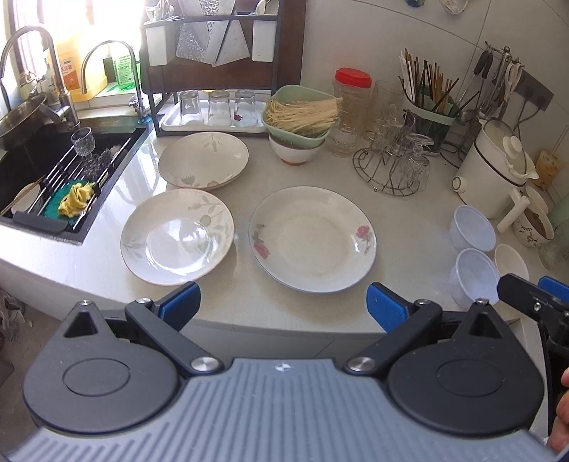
Where along the depth axis is the spot at x=464, y=54, counting from the camera? Report lengths in inches. Leave out the unit. Answer: 19.5
Determine whether the spot at x=325, y=387 is positioned at a distance of less than 1 inch from the camera. Write 1 for yes and 0 for no. Answer: 0
Depth check: which is nearer the camera, the spot at x=58, y=165 or the spot at x=421, y=277? Answer: spot at x=421, y=277
Report the point-to-point distance between the spot at x=324, y=147 and the spot at x=275, y=43. Report lengths in inches. Leave out the unit. Answer: 10.7
The spot at x=275, y=43 is how far from the camera? Report lengths in inches. Leave out the unit. Answer: 17.1
need distance the spot at x=421, y=277 to the spot at x=58, y=165
Report lengths in inches. Leave out the unit. Answer: 36.2
Given the spot at x=324, y=147 and the spot at x=427, y=236, return the one farther from the camera. Answer: spot at x=324, y=147
